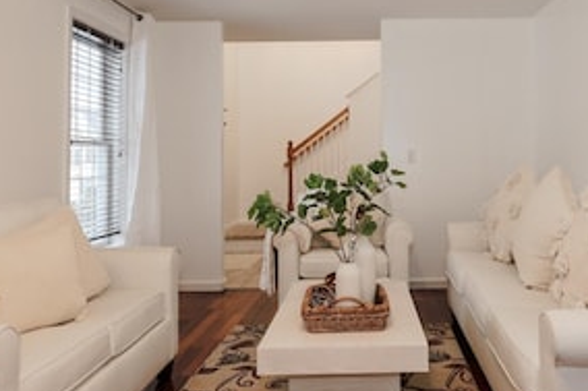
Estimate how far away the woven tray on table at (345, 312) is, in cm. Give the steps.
Edge pixels: (301, 308), (390, 308)
Physical size ≈ 36.7 cm
Size in the image = 390 - 301 = 89 px
Focal length ≈ 570 px
Distance = focal length × physical size / size in the image = 570 × 36.7 / 89 = 235.0 cm
